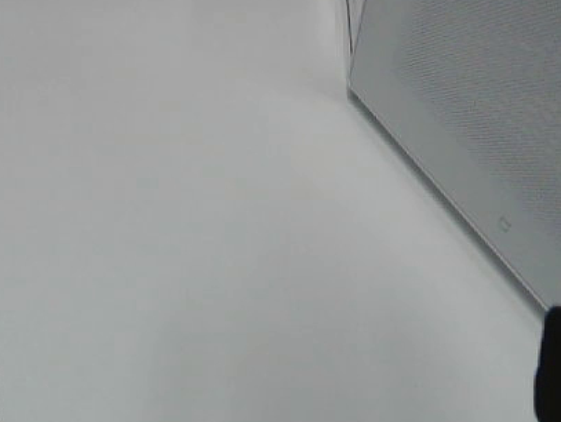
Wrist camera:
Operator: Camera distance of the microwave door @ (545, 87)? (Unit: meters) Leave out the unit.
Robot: 0.326
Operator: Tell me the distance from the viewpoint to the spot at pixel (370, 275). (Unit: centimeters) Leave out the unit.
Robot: 38.4
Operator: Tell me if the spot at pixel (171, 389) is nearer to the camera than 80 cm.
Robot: yes
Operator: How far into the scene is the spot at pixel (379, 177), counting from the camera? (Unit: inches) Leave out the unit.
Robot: 17.0
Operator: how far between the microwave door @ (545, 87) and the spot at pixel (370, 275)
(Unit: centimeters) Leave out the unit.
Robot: 13.4
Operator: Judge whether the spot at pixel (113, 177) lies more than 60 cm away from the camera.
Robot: no
